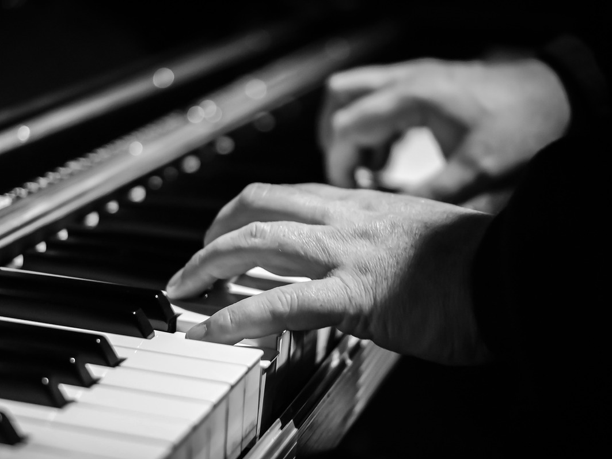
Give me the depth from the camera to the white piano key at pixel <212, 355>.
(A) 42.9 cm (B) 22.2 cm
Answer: A
